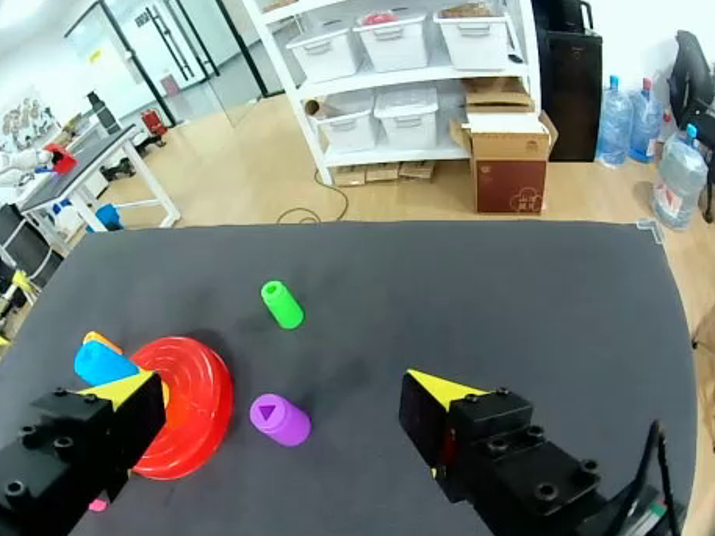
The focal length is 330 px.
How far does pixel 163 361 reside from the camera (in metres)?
0.316

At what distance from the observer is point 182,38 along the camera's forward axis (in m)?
3.044

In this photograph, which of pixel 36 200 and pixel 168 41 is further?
pixel 168 41

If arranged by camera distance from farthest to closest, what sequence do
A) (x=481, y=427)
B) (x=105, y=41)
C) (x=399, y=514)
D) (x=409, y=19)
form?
(x=105, y=41) → (x=409, y=19) → (x=399, y=514) → (x=481, y=427)

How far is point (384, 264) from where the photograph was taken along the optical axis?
0.374 m

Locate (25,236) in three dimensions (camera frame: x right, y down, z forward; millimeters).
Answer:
(-2024, -191, 1268)

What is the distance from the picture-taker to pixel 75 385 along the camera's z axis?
13.37 inches

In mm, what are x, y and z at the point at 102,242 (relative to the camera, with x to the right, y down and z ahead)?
(-577, -57, 593)

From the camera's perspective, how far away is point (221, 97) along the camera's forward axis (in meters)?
3.396

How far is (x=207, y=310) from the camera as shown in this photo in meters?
0.387

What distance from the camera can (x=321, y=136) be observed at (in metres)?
1.895

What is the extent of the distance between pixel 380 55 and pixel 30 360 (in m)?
1.558

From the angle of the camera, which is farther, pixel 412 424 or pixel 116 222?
pixel 116 222

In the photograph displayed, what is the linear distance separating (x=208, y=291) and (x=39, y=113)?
4713 millimetres

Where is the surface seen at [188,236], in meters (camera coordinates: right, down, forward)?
(-0.281, -0.053, 0.503)

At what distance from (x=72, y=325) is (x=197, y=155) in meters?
2.726

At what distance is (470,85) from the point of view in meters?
1.331

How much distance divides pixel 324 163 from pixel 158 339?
1.484 m

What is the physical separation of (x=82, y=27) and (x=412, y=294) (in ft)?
18.146

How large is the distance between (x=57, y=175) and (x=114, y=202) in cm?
113.3

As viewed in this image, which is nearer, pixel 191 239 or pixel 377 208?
pixel 191 239

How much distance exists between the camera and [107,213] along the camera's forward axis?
6.701 feet

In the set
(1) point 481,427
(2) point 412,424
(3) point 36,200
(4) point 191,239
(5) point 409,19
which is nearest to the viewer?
(1) point 481,427
